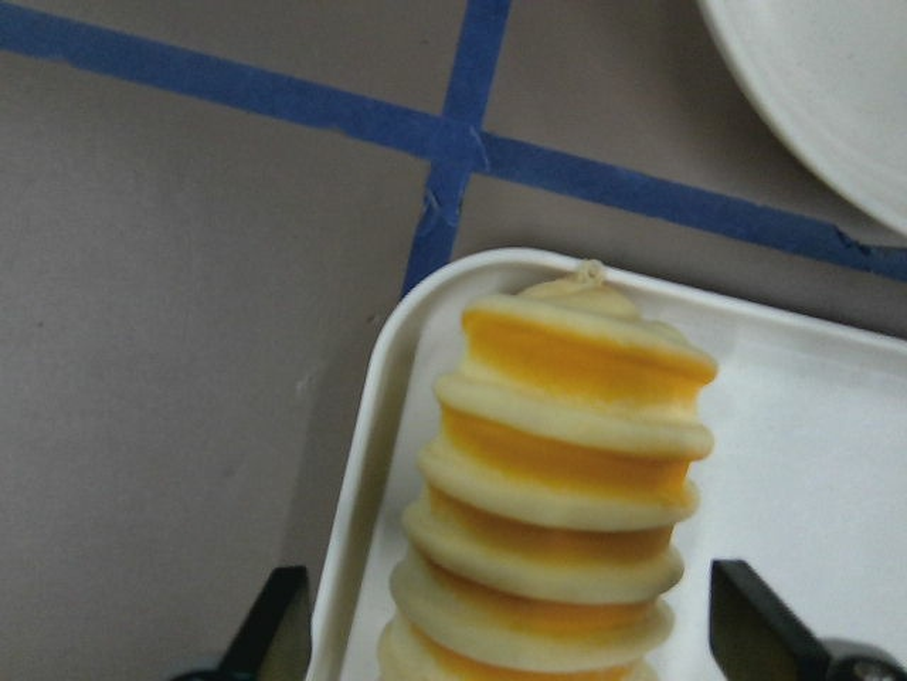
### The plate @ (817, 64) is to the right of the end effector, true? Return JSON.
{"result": true}

